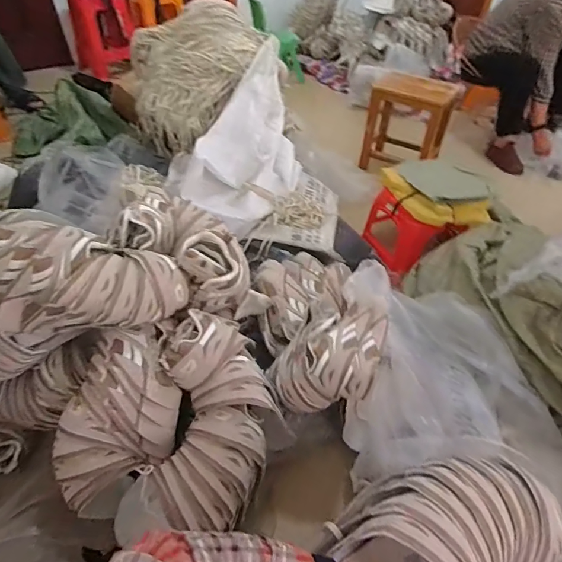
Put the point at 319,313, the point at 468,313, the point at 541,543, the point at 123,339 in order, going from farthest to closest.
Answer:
the point at 468,313 → the point at 319,313 → the point at 123,339 → the point at 541,543

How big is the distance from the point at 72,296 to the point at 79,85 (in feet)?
5.628

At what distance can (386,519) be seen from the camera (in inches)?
19.10

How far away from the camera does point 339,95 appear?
8.799ft

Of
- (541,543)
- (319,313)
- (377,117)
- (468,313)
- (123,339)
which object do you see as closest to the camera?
(541,543)

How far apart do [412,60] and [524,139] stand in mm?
887

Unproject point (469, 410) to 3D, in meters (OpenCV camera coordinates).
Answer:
(0.401, 0.275, 0.835)

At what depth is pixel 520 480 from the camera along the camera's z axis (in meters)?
0.598

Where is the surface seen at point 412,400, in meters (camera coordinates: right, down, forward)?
(0.289, 0.262, 0.859)

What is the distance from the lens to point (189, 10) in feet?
5.376

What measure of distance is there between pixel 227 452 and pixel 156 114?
1.379m

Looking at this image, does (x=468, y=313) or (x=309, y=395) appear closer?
(x=309, y=395)

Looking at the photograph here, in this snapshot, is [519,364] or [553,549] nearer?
[553,549]

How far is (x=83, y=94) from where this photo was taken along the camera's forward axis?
76.01 inches

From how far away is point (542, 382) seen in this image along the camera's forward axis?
0.930m

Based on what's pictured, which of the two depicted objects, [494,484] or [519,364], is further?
[519,364]

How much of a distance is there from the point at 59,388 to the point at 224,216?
70.3cm

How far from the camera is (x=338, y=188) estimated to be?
1.879 meters

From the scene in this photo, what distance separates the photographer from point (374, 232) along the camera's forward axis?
1485 millimetres

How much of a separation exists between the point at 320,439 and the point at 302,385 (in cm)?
22.1

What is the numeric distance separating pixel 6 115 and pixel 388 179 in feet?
7.170

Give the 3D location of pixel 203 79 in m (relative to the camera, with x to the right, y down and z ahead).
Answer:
(-0.314, -0.816, 1.593)

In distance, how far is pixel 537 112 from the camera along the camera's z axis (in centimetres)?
194.8
